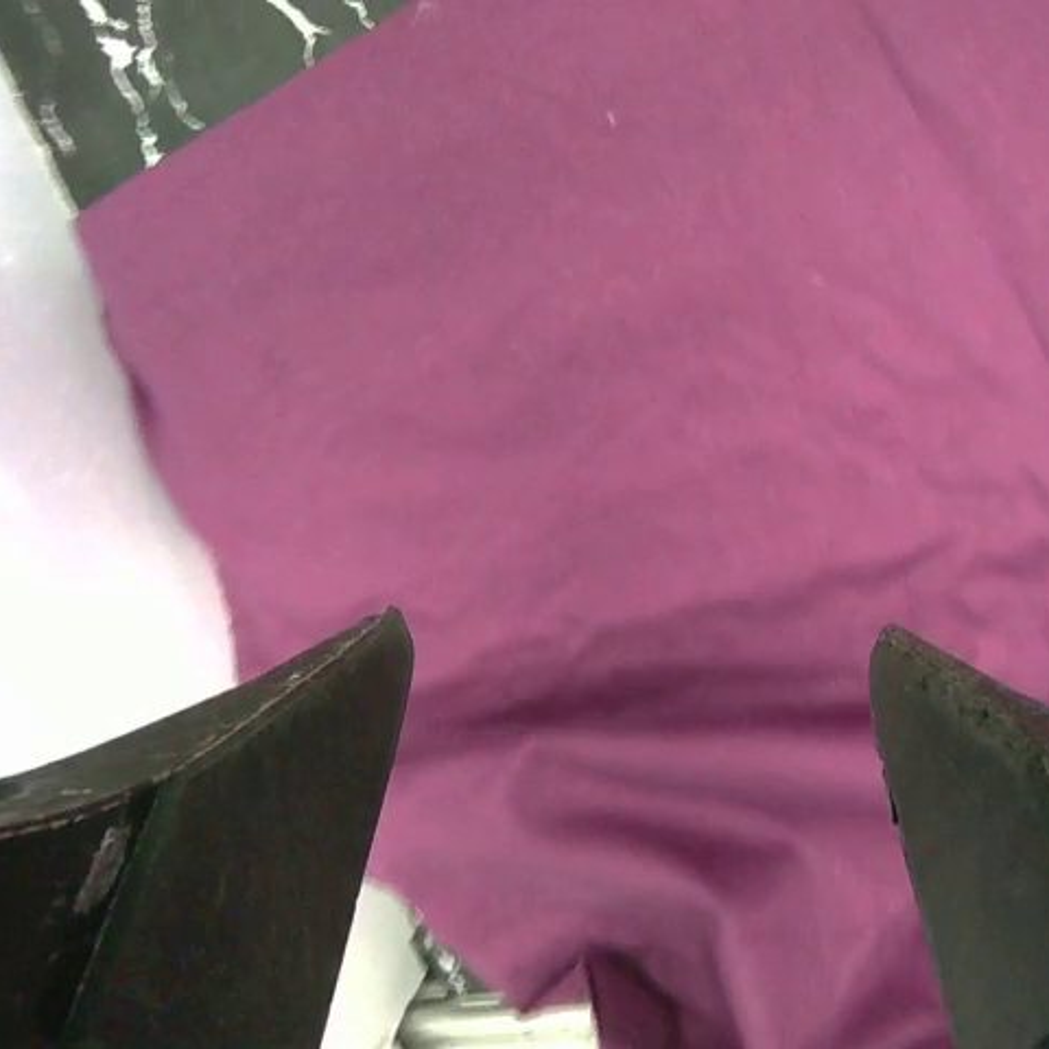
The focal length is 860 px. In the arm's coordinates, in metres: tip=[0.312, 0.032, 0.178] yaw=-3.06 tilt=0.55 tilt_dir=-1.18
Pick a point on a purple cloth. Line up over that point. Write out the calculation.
Purple cloth: at (682, 344)
Going straight down, the gripper lands at: (727, 420)
Error right in the picture ≈ -0.017 m
Error up in the picture ≈ 0.026 m
Picture right, in the arm's axes = (cos(yaw), sin(yaw)) = (cos(-3.06), sin(-3.06)) = (-0.997, -0.082)
Picture up, in the arm's axes = (-sin(yaw), cos(yaw)) = (0.082, -0.997)
Move = error right × picture right + error up × picture up = -0.017 × (-0.997, -0.082) + 0.026 × (0.082, -0.997) = (0.019, -0.025) m
New position = tip + move = (0.312, 0.032) + (0.019, -0.025) = (0.331, 0.007) m
Distance to move = √(0.019² + (-0.025)²) = 0.031 m
Lined up already (within 0.02 m)? 0.031 ≥ 0.02, so no
